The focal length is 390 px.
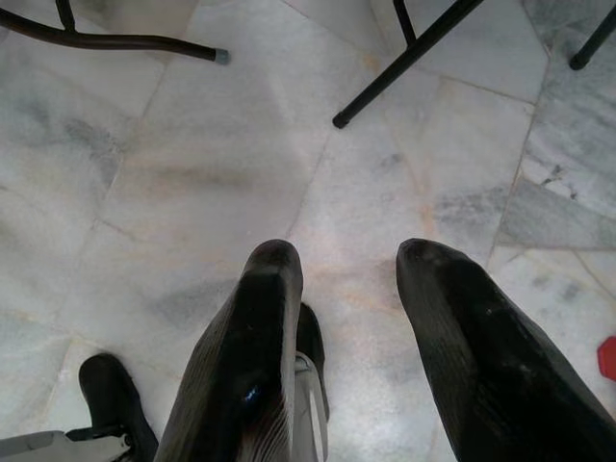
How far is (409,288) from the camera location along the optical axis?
0.092m

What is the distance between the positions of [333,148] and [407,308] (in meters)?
0.597

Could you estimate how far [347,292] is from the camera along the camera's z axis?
24.97 inches

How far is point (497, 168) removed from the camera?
665 mm

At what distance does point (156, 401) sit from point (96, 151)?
17.55 inches

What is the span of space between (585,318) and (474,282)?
717 mm

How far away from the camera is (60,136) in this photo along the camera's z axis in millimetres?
695

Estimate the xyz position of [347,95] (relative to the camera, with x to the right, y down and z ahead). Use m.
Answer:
(0.068, -0.232, 0.686)

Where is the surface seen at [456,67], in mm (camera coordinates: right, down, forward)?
(265, -284, 690)

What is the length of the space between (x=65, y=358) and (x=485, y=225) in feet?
2.420

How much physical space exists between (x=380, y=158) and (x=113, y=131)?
484 mm

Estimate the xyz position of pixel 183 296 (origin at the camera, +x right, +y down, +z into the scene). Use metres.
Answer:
(-0.211, 0.119, 0.640)

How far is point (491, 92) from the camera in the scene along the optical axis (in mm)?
684

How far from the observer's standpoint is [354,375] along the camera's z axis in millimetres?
614

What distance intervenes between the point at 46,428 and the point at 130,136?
1.660 ft

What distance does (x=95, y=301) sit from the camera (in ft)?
2.113

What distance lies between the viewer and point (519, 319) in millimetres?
64

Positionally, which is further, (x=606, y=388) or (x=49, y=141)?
(x=49, y=141)

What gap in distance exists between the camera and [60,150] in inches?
27.19
